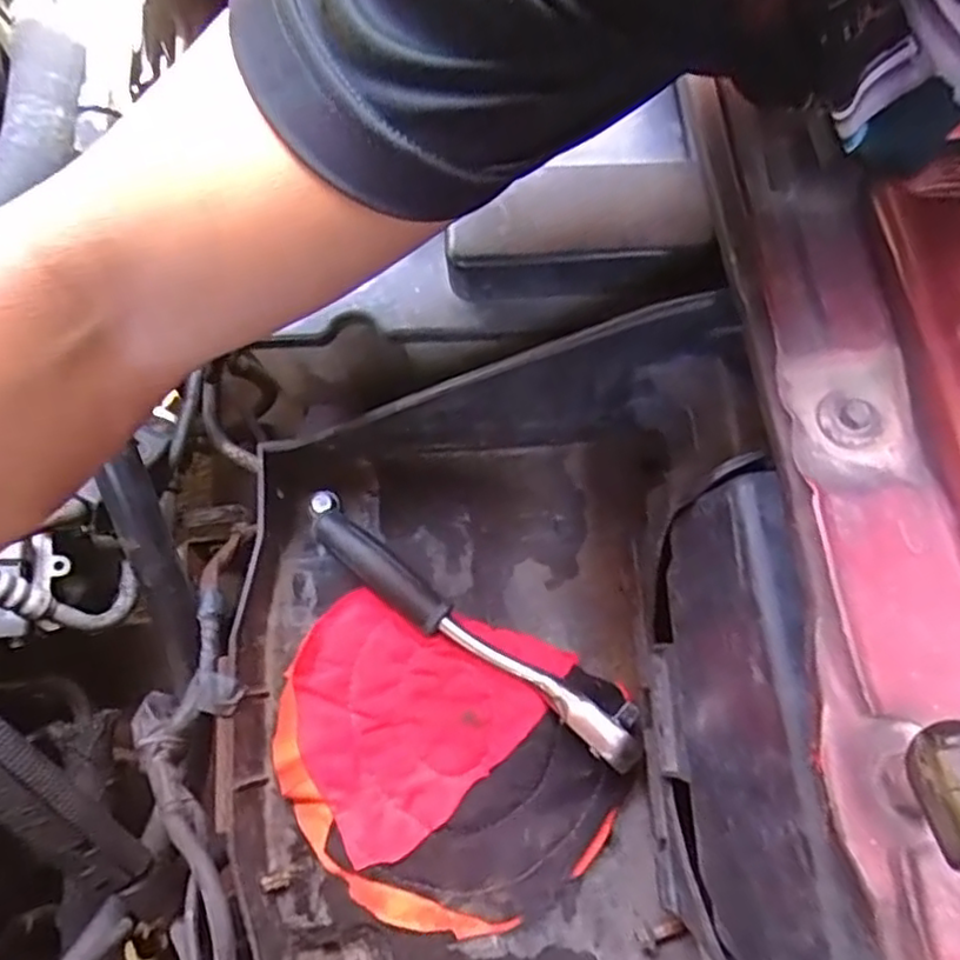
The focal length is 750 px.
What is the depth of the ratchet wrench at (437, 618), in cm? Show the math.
Opposite edges: (310, 513), (642, 751)
Physical size across the line of sight ≈ 21.3 cm
Size in pixels = √((642 - 310)² + (751 - 513)²) = 408 px
Distance = focal length × physical size / size in pixels = 750 × 21.3 / 408 = 39.2 cm
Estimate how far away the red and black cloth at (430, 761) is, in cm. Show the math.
Opposite edges: (304, 636), (562, 891)
Physical size across the line of sight ≈ 18.8 cm
Size in pixels = √((562 - 304)² + (891 - 636)²) = 363 px
Distance = focal length × physical size / size in pixels = 750 × 18.8 / 363 = 38.8 cm
